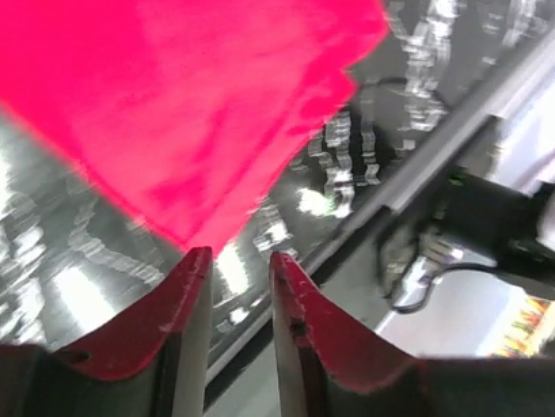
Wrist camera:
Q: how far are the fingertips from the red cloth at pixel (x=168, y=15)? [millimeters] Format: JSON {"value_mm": 112}
